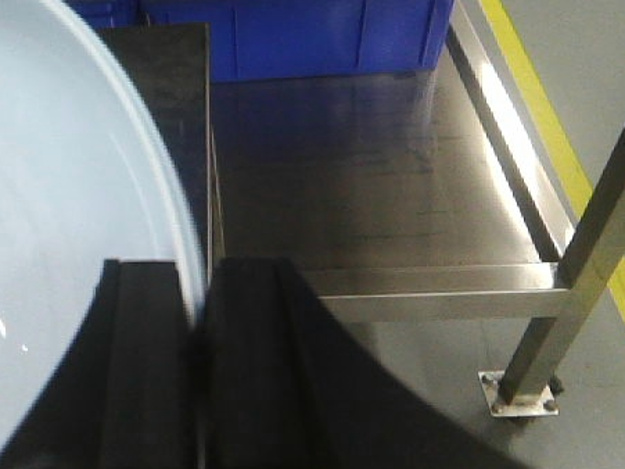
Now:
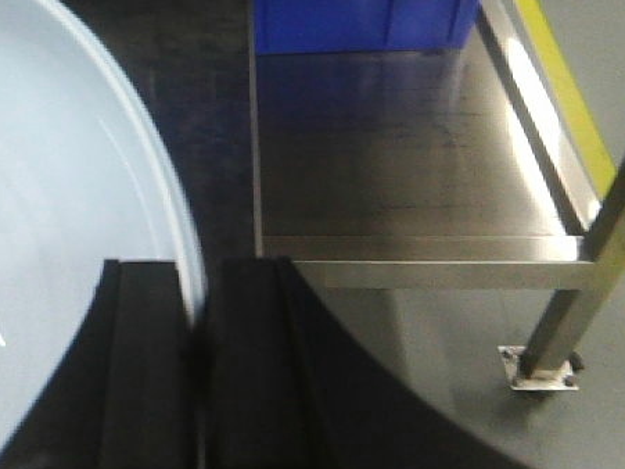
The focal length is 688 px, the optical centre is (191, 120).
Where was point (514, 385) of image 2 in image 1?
[494, 411]
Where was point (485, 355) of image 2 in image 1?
[465, 382]
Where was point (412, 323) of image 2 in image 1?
[392, 350]
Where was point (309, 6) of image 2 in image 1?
[279, 31]
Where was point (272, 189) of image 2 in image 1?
[245, 221]
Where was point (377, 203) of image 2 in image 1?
[352, 233]
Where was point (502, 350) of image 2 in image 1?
[482, 376]
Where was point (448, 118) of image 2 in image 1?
[421, 143]
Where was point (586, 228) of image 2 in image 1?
[561, 254]
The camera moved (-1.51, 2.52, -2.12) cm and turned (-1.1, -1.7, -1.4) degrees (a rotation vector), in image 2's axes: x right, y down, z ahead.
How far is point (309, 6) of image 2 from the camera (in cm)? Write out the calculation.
In image 1: (279, 31)
Lens distortion: small
Corrected for the turn = (279, 31) rotated by (1.1, 1.7, 1.4) degrees = (302, 20)
Disparity in y = 20 - 6 = 14 px
Pixels from centre = 20 - 120 = -100 px
Depth = (focal length · move down - pixels from centre · move ahead) / disparity = (688 · 2.52 - (-100) · (-2.12)) / 14 = (1733.76 - 212) / 14 = 1521.76 / 14 = 108.7 cm
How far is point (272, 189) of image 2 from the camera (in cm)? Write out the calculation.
In image 1: (245, 221)
Lens distortion: small
Corrected for the turn = (245, 221) rotated by (1.1, 1.7, 1.4) degrees = (263, 209)
Disparity in y = 209 - 189 = 20 px
Pixels from centre = 209 - 120 = 89 px
Depth = (focal length · move down - pixels from centre · move ahead) / disparity = (688 · 2.52 - 89 · (-2.12)) / 20 = (1733.76 - (-188.68)) / 20 = 1922.44 / 20 = 96.1 cm
